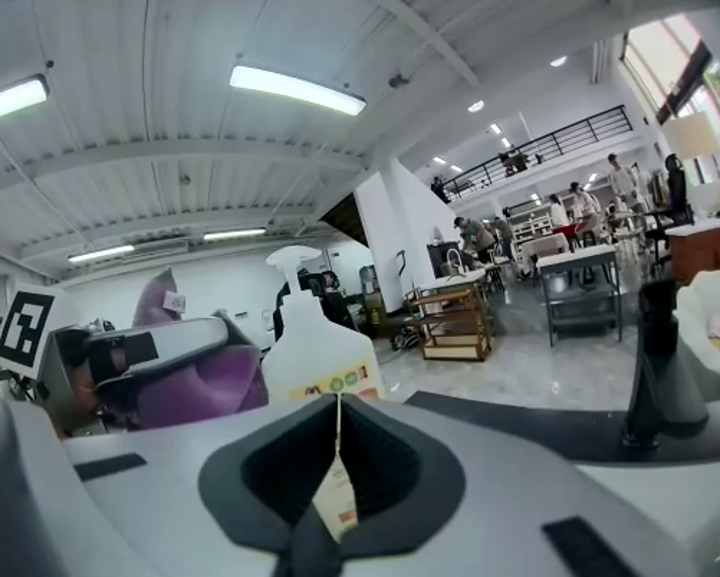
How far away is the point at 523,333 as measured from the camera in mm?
2153

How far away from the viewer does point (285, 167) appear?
2.874 metres

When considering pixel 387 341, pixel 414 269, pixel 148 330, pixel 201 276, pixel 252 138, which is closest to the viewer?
pixel 148 330

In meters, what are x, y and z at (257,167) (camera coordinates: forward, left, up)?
(2.629, 1.412, 1.722)

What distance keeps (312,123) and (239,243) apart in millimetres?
3388

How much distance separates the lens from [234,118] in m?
1.659

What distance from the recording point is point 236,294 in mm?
4472

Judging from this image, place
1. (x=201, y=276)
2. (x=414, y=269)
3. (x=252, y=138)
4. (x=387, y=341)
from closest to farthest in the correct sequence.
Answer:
(x=252, y=138) < (x=414, y=269) < (x=387, y=341) < (x=201, y=276)

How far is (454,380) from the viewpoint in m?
1.769

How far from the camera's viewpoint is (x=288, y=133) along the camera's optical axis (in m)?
2.191

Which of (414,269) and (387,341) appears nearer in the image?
(414,269)

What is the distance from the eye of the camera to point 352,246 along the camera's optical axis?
5.627 m

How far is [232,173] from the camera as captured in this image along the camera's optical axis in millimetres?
2514

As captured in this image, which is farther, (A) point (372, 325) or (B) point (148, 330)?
(A) point (372, 325)

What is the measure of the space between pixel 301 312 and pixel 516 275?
4510 millimetres

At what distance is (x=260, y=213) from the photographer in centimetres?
379.0

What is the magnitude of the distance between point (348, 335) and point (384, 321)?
3.566 meters

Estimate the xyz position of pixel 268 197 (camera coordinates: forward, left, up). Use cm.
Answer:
(360.9, 167.3, 168.5)

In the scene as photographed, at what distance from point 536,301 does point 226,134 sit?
3982mm

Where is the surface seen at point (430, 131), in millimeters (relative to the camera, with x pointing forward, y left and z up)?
(2416, -946, 2014)

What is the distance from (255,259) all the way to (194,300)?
1663 millimetres

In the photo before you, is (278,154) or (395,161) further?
(395,161)

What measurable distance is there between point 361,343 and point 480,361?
7.220ft
